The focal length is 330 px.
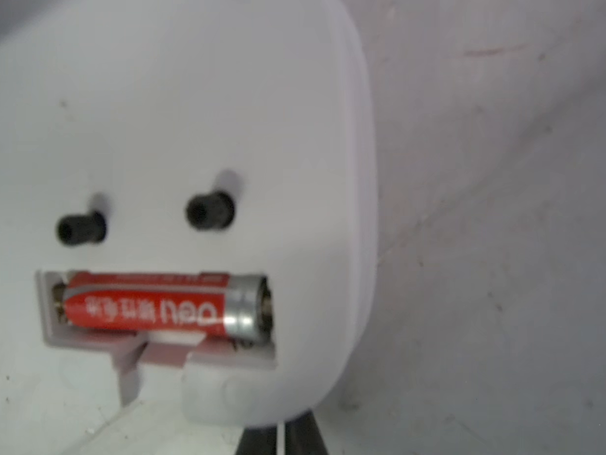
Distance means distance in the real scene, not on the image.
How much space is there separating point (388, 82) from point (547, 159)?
0.132 feet

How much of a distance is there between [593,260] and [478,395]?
0.136 ft

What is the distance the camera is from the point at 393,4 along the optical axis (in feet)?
0.272

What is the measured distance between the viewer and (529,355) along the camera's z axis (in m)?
0.088

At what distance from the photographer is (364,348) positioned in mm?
97

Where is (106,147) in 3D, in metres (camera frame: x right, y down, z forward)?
(-0.042, -0.016, 0.066)

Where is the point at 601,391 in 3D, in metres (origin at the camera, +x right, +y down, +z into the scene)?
(0.071, 0.036, 0.085)

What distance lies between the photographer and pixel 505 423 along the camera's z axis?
0.091 meters

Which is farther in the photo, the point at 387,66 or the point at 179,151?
the point at 387,66

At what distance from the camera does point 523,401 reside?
0.294ft

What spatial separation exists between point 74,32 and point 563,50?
0.349ft

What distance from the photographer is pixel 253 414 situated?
67mm

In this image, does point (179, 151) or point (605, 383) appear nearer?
point (179, 151)

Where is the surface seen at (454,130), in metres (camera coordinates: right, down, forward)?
(0.037, -0.022, 0.084)

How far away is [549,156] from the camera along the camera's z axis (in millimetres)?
81

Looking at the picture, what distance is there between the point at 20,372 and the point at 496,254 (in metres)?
0.182

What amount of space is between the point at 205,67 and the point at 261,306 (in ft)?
0.144

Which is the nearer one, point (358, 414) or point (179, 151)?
point (179, 151)

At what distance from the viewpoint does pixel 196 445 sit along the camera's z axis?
11.6 cm

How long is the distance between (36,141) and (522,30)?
0.113m

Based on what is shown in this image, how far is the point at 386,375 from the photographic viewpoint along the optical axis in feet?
0.318
